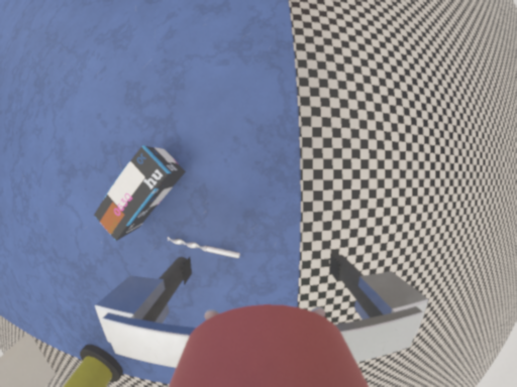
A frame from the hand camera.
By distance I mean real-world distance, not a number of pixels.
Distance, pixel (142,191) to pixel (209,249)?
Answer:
3.8 in
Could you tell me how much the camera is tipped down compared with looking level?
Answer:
83°
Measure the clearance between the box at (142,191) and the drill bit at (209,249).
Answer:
1.3 in
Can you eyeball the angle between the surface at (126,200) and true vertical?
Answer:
90°
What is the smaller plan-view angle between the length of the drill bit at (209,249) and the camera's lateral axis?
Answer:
12°
